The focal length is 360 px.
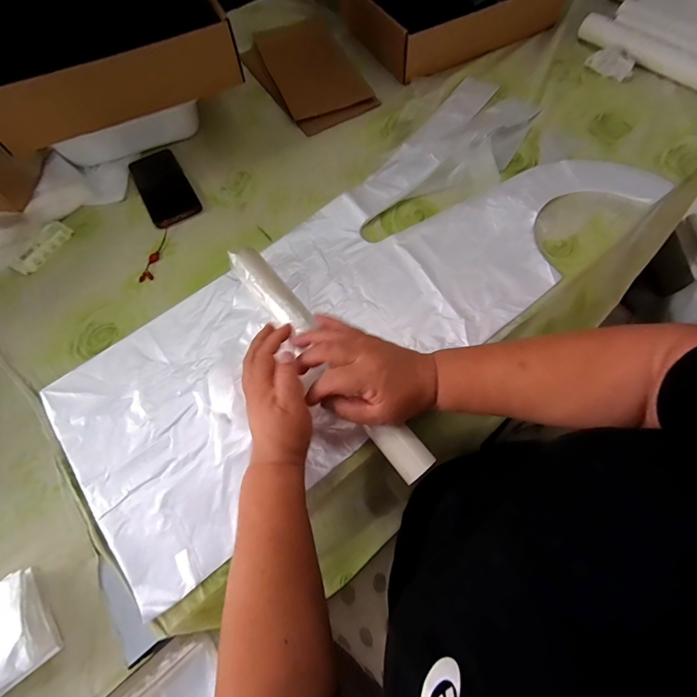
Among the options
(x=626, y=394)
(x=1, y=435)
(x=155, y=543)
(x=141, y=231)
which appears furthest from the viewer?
(x=141, y=231)

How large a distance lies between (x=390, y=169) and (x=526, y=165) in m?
0.22

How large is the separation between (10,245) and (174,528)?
18.96 inches

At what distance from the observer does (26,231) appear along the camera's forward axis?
54.1 centimetres

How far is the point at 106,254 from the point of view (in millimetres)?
541

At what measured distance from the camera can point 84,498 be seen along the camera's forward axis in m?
0.41

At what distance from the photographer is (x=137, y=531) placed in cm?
39.0

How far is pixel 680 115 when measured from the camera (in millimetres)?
591

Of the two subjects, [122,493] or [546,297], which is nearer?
[122,493]

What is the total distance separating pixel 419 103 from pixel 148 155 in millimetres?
476

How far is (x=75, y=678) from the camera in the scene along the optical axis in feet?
1.14

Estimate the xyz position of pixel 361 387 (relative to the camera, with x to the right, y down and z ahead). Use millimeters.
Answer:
(12, 37, 340)

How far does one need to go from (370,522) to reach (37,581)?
0.37 meters

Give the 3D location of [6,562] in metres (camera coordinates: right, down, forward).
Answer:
(-0.363, 0.228, 0.384)

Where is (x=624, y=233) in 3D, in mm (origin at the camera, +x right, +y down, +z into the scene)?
(394, -164, 514)

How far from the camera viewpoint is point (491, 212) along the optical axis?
53.2 cm

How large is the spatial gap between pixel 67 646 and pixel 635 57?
3.779 feet

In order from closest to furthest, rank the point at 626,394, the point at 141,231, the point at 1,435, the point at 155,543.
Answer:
the point at 626,394 → the point at 155,543 → the point at 1,435 → the point at 141,231

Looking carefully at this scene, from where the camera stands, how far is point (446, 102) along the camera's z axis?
0.63 metres

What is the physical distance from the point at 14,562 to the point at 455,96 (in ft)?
2.92

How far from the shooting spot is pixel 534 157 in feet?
1.90

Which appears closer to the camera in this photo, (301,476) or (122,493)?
(301,476)

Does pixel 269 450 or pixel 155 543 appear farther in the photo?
pixel 155 543
